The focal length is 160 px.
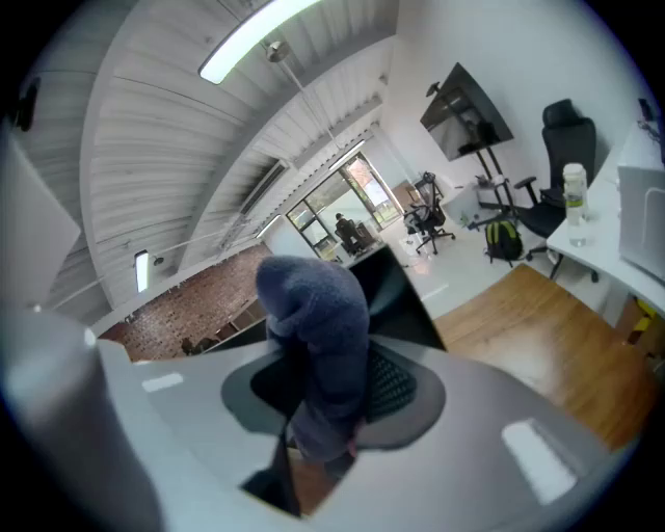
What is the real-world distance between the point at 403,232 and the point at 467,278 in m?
2.407

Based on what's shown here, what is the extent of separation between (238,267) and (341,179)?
173.72 inches

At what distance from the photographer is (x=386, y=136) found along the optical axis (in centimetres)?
360.2

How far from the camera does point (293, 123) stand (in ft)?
6.521

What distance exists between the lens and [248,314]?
2.609 metres

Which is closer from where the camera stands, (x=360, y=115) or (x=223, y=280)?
(x=360, y=115)

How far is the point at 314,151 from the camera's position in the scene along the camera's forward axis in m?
3.068

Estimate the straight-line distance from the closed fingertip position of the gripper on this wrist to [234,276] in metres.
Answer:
4.970

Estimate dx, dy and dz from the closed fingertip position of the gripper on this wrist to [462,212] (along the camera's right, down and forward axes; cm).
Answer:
(208.9, -82.5, 193.5)

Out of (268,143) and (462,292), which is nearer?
(462,292)

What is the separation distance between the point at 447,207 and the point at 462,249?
35.07 inches

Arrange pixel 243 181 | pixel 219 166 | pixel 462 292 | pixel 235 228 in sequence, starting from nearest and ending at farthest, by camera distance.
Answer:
pixel 462 292, pixel 219 166, pixel 243 181, pixel 235 228

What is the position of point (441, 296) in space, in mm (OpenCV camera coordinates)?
(1109, 376, 1410)

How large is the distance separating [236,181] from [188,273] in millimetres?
2655

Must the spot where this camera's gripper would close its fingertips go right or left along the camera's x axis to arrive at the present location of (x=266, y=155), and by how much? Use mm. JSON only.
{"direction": "left", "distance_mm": 1185}

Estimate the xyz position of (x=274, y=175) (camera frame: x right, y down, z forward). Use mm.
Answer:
(-1138, -1651, 2701)

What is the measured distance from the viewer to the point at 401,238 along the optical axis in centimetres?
333.8

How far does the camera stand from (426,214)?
6.216 feet

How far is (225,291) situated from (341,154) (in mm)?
5222

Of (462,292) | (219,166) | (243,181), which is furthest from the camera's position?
(243,181)

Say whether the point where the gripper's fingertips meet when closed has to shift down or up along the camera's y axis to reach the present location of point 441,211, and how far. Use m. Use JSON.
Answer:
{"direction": "up", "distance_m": 0.779}

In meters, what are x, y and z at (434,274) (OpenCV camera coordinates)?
(1.238, 0.177, 1.716)

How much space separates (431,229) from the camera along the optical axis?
199.3cm

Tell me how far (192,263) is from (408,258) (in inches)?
192.64

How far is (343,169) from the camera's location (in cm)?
479.9

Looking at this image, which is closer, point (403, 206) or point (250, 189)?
point (250, 189)

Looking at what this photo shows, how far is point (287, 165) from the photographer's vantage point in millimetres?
2622
